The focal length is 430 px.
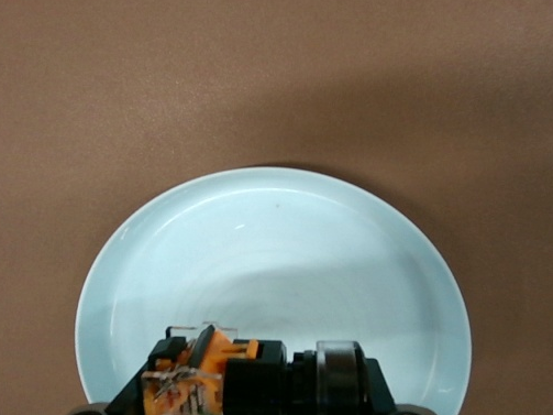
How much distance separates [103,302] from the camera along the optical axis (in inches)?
8.06

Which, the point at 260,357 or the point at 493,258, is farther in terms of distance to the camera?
the point at 493,258

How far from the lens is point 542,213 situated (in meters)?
0.192

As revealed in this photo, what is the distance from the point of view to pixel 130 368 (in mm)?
218

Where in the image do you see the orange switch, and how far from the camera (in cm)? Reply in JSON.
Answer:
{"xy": [246, 406], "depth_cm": 11.5}

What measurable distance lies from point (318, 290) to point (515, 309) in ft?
0.319

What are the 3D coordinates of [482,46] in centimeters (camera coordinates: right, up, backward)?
(8.7, 6.8, -18.0)

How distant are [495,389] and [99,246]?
21.5 centimetres

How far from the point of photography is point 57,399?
23.5 centimetres

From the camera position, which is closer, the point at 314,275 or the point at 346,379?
the point at 346,379

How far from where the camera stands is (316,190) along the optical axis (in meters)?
0.189

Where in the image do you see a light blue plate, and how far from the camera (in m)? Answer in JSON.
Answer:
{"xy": [274, 257], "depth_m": 0.202}

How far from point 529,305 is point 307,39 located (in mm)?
163

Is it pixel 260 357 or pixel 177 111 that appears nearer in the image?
pixel 260 357

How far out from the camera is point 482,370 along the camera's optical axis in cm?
21.0

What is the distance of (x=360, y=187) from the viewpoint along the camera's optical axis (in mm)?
196

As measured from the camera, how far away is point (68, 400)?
0.234 metres

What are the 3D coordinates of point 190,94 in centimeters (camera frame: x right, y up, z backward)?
(-3.8, 5.0, -19.4)

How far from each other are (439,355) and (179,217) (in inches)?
5.46
